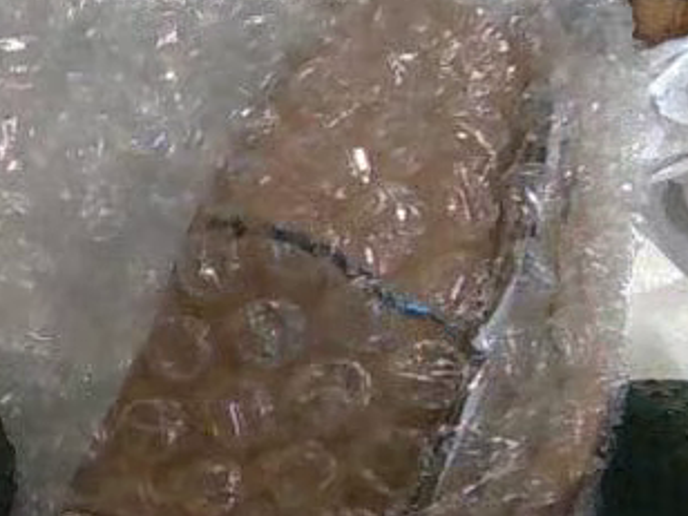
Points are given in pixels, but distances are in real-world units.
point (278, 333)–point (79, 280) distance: 2.5 cm
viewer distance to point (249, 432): 8.2 cm
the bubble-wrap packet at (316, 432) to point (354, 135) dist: 3.0 cm
